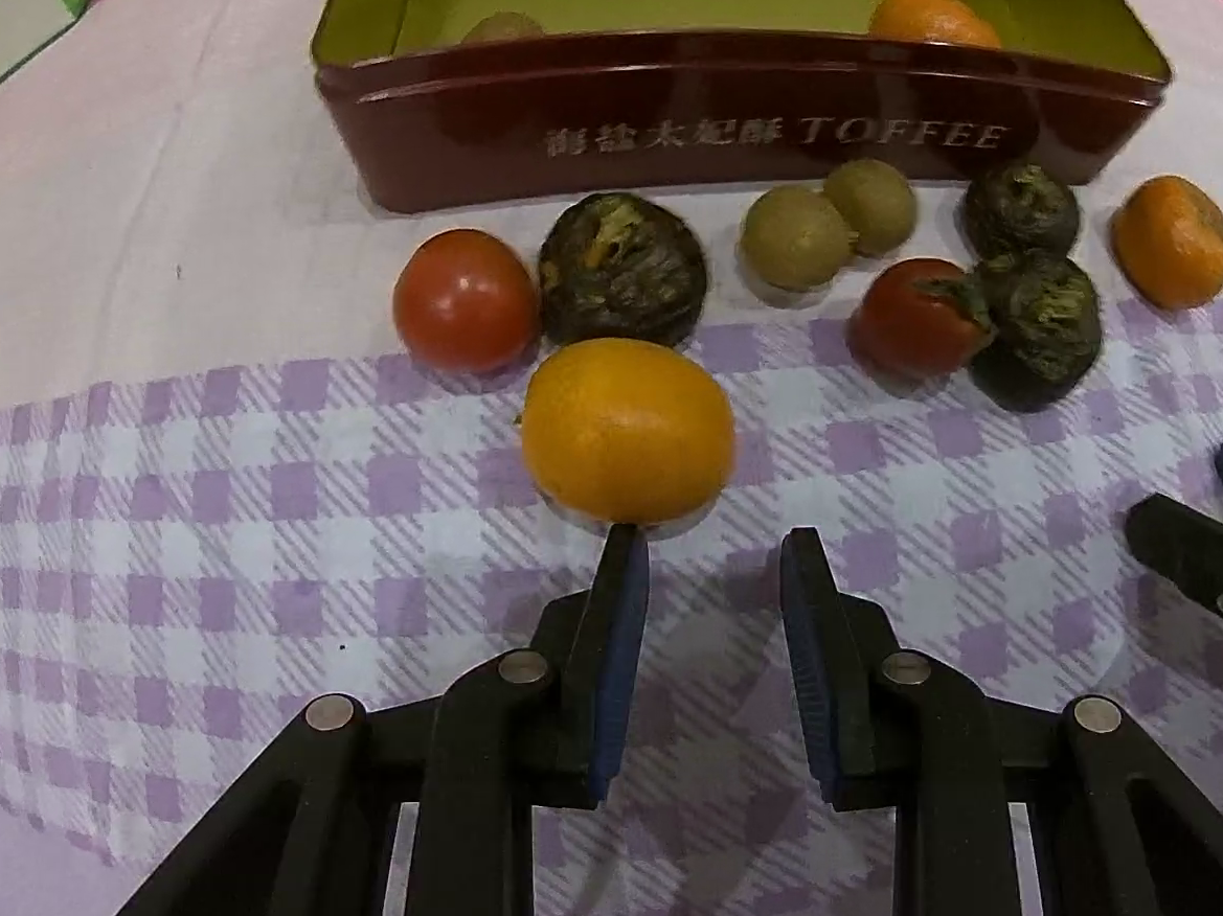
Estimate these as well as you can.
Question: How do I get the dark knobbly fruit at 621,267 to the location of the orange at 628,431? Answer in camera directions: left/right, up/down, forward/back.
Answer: 0.2 inches to the right; 1.2 inches down; 0.8 inches back.

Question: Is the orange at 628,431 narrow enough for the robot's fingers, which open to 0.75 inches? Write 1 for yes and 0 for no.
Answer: 0

